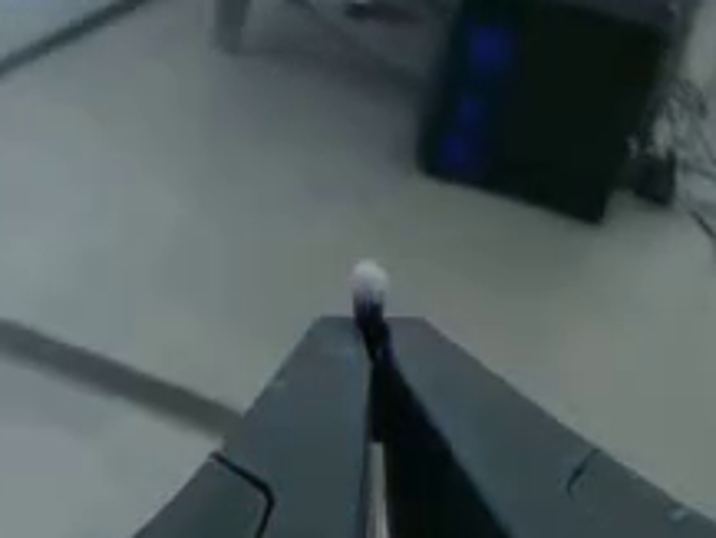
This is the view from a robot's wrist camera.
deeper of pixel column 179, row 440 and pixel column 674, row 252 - pixel column 674, row 252
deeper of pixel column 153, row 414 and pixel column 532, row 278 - pixel column 532, row 278
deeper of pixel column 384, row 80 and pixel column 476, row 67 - pixel column 384, row 80
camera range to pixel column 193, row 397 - 1.72 metres
